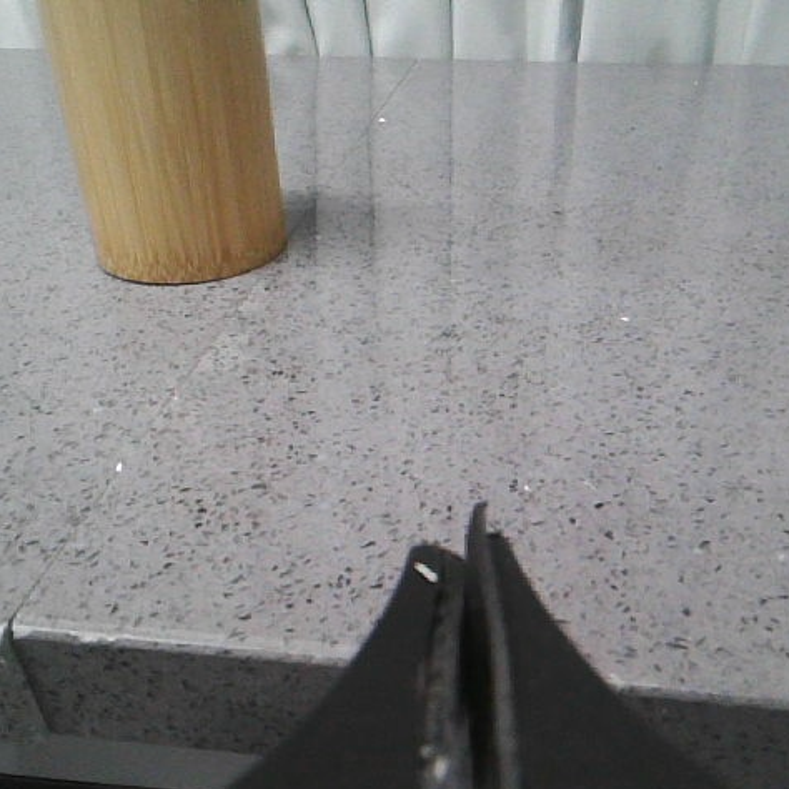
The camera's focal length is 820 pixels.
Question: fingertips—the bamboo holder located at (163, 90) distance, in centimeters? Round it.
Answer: Estimated at 25 cm.

